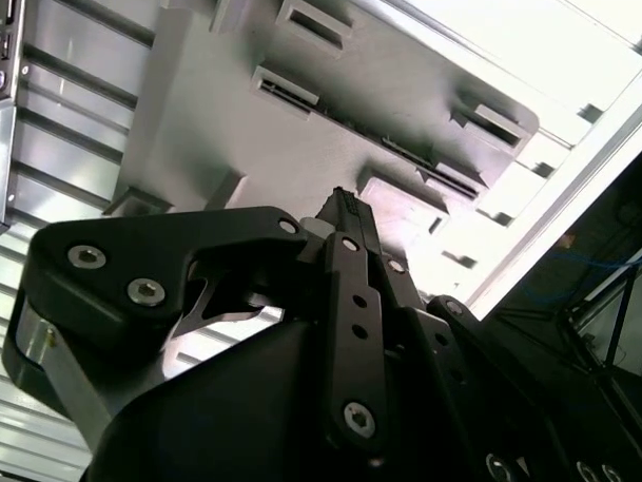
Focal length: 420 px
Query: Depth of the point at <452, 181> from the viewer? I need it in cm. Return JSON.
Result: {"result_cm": 23.7}
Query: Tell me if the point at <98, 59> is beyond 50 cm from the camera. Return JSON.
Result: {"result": false}
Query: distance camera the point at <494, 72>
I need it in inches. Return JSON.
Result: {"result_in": 9.1}
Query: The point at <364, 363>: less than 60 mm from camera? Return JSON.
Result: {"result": false}
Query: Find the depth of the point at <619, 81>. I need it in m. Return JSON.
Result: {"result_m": 0.234}
